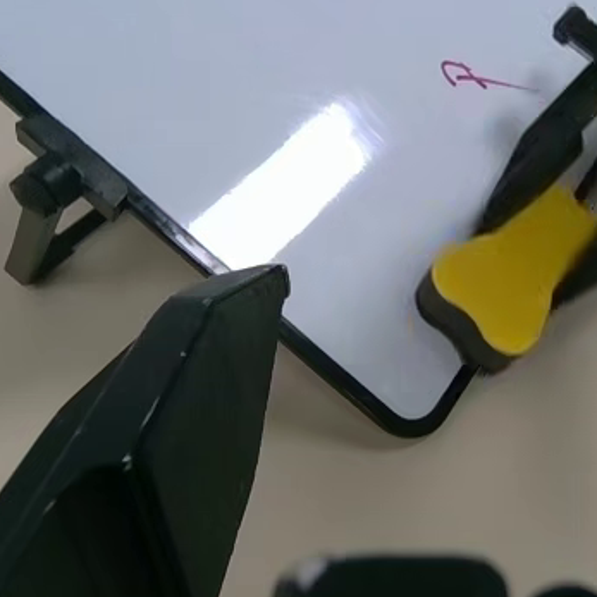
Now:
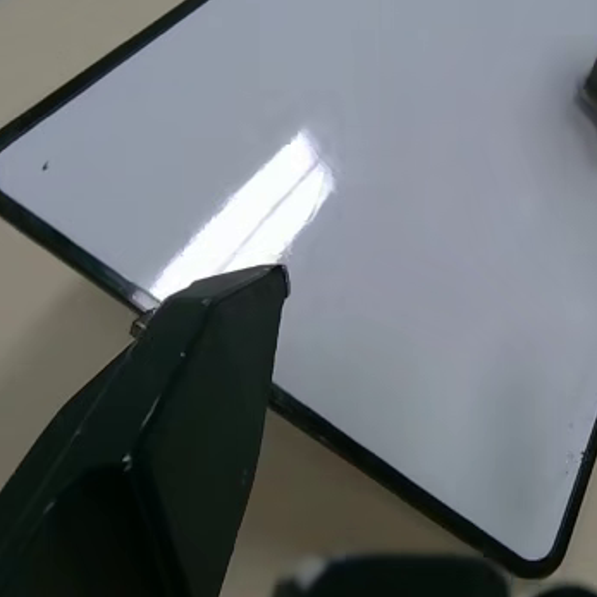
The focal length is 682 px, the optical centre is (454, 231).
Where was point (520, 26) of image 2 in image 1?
out of view
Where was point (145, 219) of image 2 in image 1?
[53, 39]
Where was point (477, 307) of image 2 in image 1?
[395, 180]
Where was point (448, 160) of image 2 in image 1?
[388, 41]
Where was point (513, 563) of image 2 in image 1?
[391, 423]
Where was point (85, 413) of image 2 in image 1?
on the gripper
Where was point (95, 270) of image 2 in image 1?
out of view
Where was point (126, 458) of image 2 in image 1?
on the gripper
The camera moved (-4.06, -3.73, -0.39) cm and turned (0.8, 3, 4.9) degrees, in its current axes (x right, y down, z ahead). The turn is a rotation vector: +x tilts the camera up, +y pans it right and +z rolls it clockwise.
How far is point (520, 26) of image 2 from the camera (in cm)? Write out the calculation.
In image 1: out of view, so can't triangulate
Depth by eye ≈ 31.1 cm
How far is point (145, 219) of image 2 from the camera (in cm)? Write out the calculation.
In image 1: (53, 39)
Lens distortion: too large to triangulate
Depth by eye ≈ 18.5 cm
